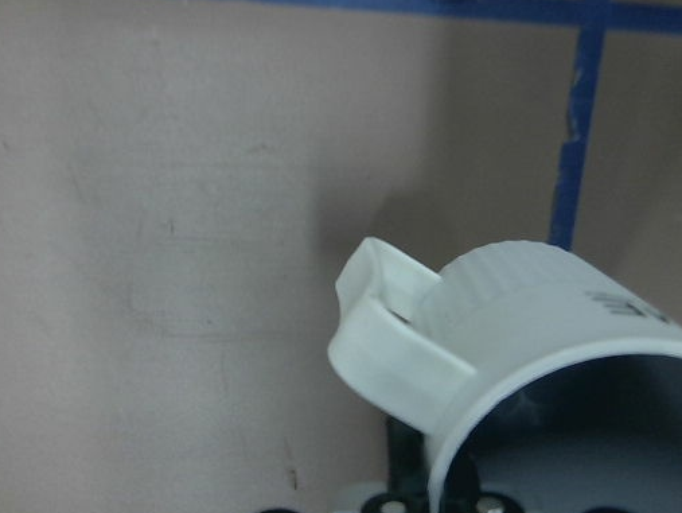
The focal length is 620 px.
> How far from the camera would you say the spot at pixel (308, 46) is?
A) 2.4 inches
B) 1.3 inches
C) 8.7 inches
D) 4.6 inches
C
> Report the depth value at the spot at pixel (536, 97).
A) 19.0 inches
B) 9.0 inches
B
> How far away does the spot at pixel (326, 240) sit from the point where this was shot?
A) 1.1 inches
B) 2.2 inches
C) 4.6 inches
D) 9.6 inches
D
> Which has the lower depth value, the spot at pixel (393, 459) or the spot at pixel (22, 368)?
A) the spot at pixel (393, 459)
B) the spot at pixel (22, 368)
A
